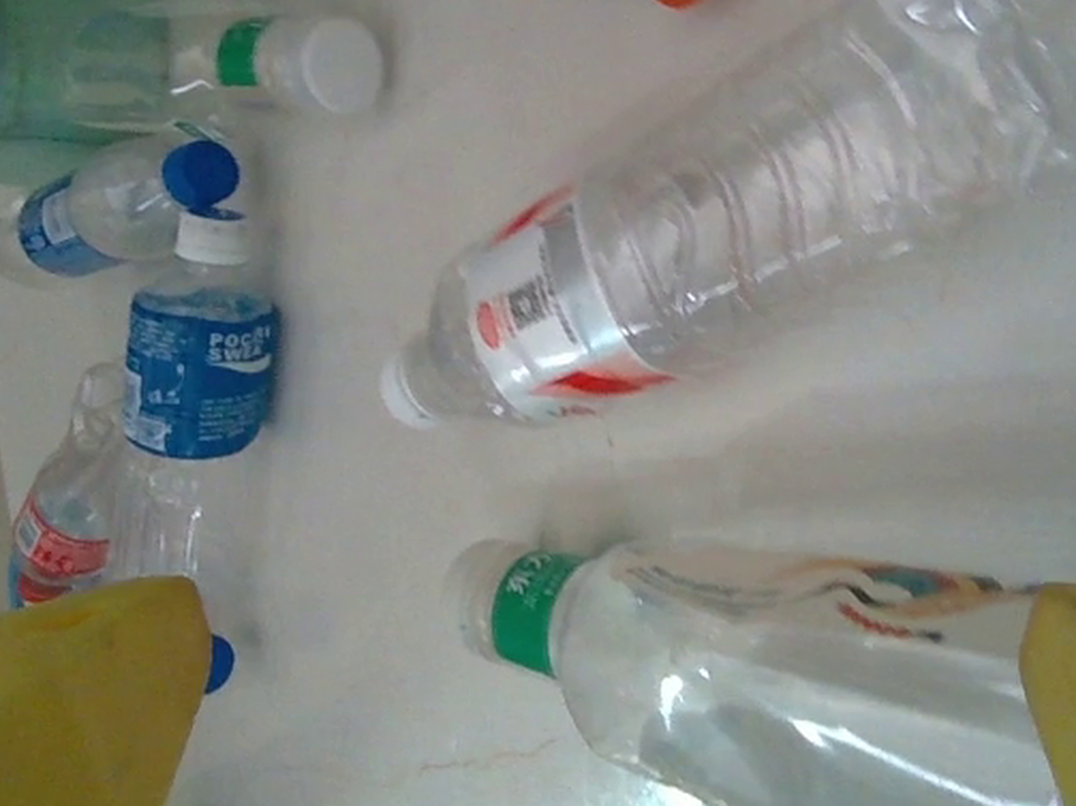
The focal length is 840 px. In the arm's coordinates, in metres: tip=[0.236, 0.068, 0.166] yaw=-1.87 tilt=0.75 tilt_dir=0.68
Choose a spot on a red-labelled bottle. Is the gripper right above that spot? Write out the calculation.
Red-labelled bottle: at (734, 236)
Spot straight below the gripper: (980, 418)
Gap right in the image ≈ -0.039 m
Gap up in the image ≈ 0.046 m
Image right, in the arm's axes = (cos(yaw), sin(yaw)) = (cos(-1.87), sin(-1.87)) = (-0.295, -0.956)
Image up, in the arm's axes = (-sin(yaw), cos(yaw)) = (0.956, -0.295)
Move = gap right · image right + gap up · image up = -0.039 · (-0.295, -0.956) + 0.046 · (0.956, -0.295) = (0.055, 0.024) m
Goal = tip + move = (0.236, 0.068) + (0.055, 0.024) = (0.291, 0.092) m
Length of the move = √(0.055² + 0.024²) = 0.060 m
Lined up (within 0.02 m)? 0.060 ≥ 0.02, so no
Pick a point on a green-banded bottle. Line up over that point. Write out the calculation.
Green-banded bottle: at (779, 683)
Spot straight below the gripper: (980, 418)
Gap right in the image ≈ -0.028 m
Gap up in the image ≈ -0.057 m
Image right, in the arm's axes = (cos(yaw), sin(yaw)) = (cos(-1.87), sin(-1.87)) = (-0.295, -0.956)
Image up, in the arm's axes = (-sin(yaw), cos(yaw)) = (0.956, -0.295)
Move = gap right · image right + gap up · image up = -0.028 · (-0.295, -0.956) + (-0.057) · (0.956, -0.295) = (-0.046, 0.044) m
Goal = tip + move = (0.236, 0.068) + (-0.046, 0.044) = (0.190, 0.112) m
Length of the move = √((-0.046)² + 0.044²) = 0.064 m
Lined up before the move (within 0.02 m)? 0.064 ≥ 0.02, so no
